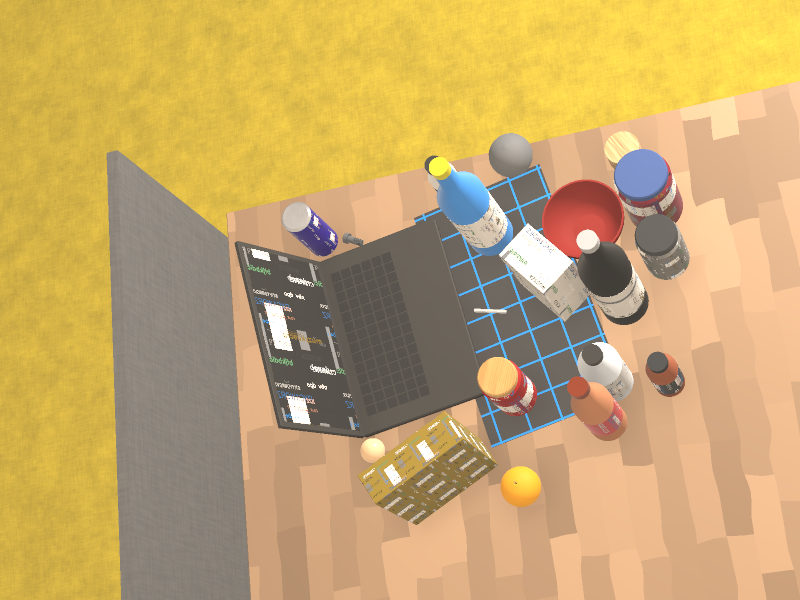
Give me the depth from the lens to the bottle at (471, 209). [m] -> 2.26
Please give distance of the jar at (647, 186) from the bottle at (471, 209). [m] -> 0.27
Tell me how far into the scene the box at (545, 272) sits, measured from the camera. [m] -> 2.24
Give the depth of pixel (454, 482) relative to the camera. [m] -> 2.28
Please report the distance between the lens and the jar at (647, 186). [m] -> 2.23
